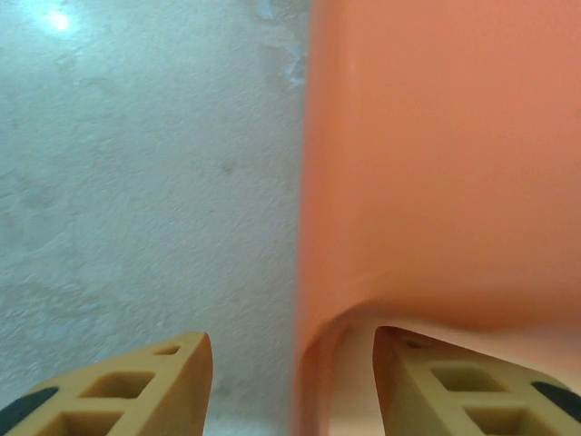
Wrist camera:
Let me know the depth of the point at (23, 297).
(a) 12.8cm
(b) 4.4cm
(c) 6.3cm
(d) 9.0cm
(a)
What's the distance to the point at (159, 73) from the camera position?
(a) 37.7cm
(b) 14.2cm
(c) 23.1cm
(b)
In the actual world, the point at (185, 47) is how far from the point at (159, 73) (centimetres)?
1.5cm
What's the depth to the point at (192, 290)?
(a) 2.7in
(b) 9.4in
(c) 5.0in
(c)
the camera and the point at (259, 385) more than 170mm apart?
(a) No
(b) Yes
(a)
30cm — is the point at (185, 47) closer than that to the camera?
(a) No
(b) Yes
(b)
